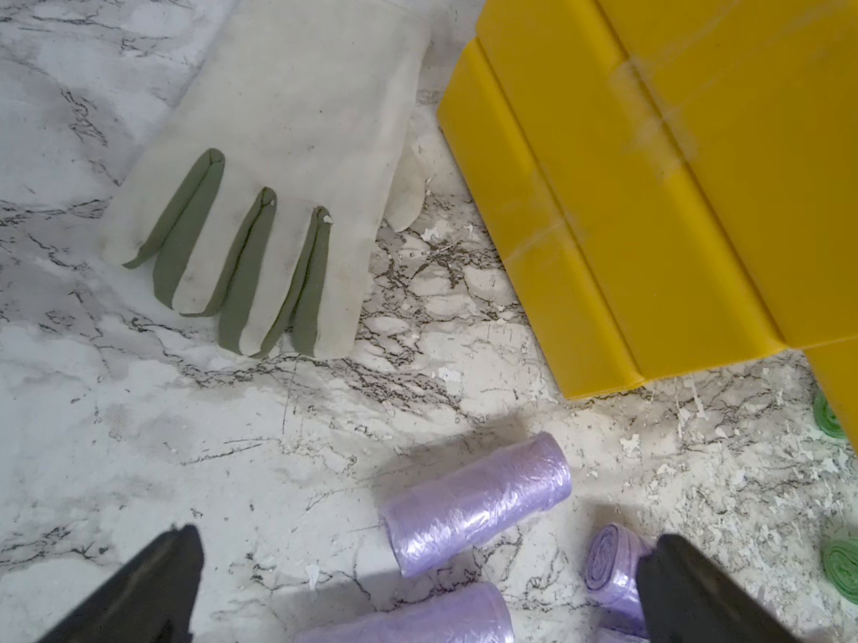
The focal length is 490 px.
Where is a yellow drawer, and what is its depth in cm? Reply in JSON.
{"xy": [552, 280], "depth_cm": 27.5}
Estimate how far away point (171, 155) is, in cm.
28.6
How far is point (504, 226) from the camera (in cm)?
30.6
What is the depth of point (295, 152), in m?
0.305
